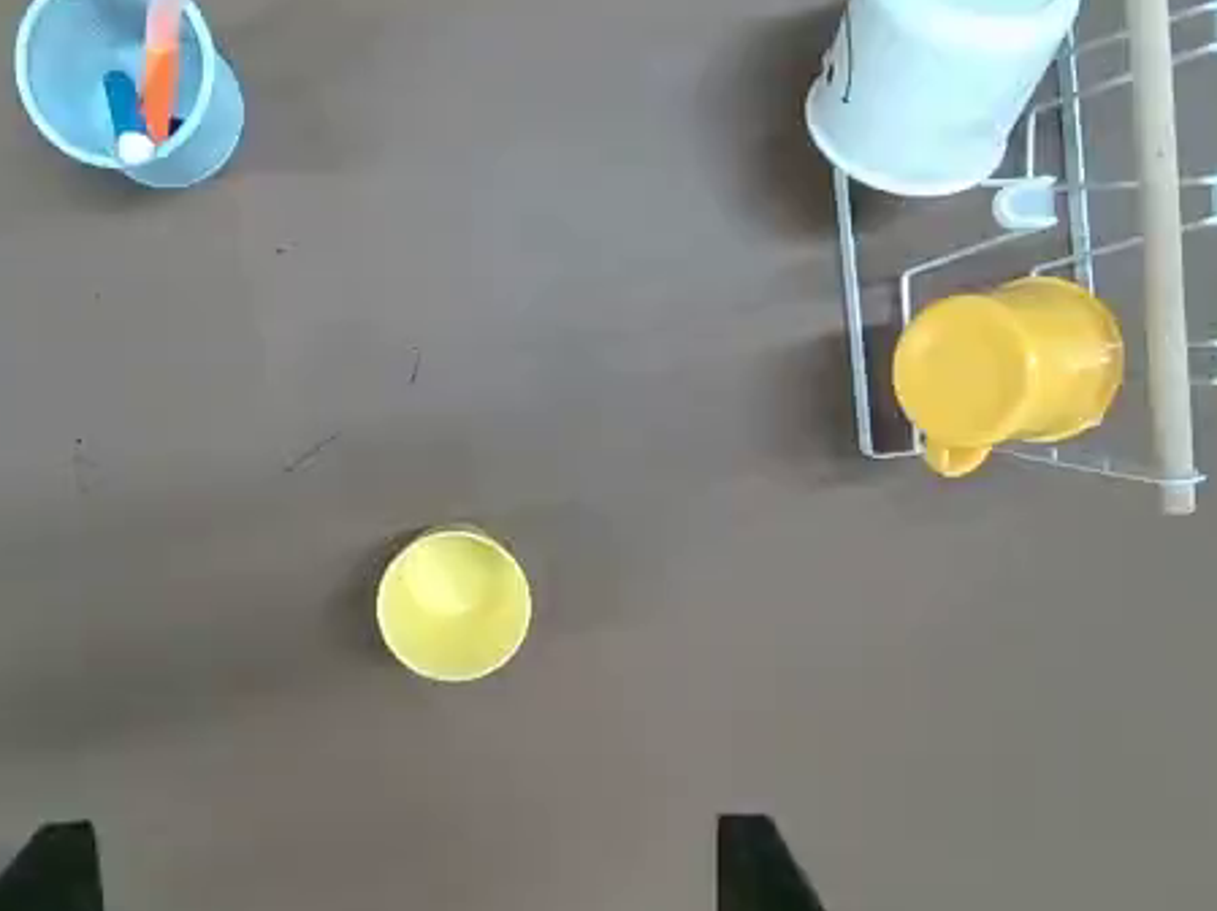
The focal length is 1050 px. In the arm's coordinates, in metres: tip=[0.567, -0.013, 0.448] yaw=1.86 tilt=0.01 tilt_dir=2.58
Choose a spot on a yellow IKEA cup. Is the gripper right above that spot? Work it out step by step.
Yellow IKEA cup: pixel (454, 605)
Going straight down, the gripper lands at: (456, 467)
Gap right in the picture: about -0.001 m
Gap up in the picture: about -0.072 m
Picture right, in the arm's axes = (cos(yaw), sin(yaw)) = (cos(1.86), sin(1.86)) = (-0.285, 0.958)
Picture up, in the arm's axes = (-sin(yaw), cos(yaw)) = (-0.958, -0.285)
Move = gap right * picture right + gap up * picture up = -0.001 * (-0.285, 0.958) + (-0.072) * (-0.958, -0.285) = (0.069, 0.020) m
New position = tip + move = (0.567, -0.013) + (0.069, 0.020) = (0.636, 0.007) m
Distance to move = sqrt(0.069^2 + 0.020^2) = 0.072 m
Lined up (within 0.02 m)? 0.072 >= 0.02, so no
